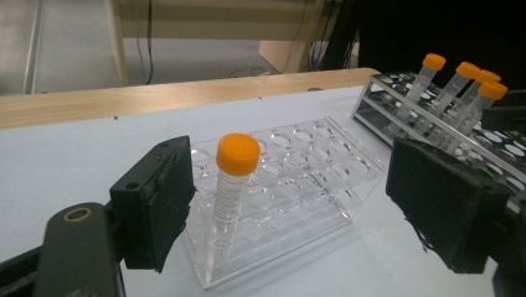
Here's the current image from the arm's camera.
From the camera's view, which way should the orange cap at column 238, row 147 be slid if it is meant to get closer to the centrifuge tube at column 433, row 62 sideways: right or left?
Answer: Right
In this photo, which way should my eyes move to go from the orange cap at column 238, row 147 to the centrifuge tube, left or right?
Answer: Right
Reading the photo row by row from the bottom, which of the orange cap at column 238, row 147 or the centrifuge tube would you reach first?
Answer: The orange cap
